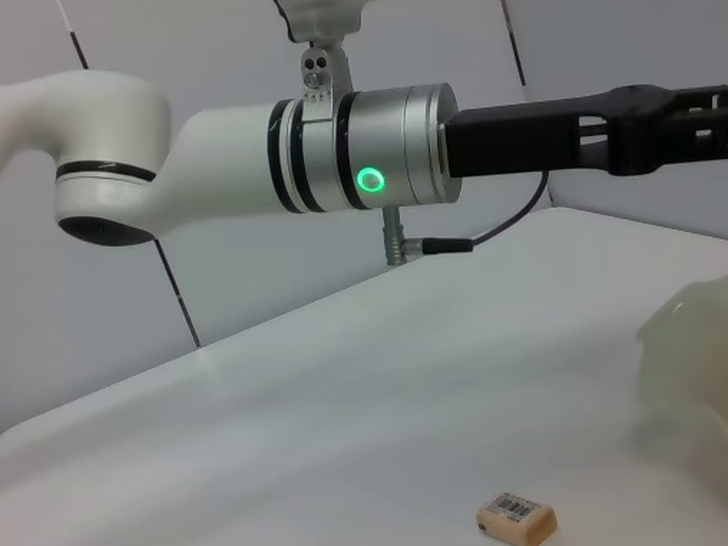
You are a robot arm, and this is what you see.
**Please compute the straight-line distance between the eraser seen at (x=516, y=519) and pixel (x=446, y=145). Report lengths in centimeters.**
Around 18 cm, point to point.

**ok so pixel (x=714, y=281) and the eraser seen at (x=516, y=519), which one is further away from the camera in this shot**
Probably pixel (x=714, y=281).

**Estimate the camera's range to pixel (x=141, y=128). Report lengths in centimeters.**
It's 47 cm away.

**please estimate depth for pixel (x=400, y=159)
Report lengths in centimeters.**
Around 41 cm.

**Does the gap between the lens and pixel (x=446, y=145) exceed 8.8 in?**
yep

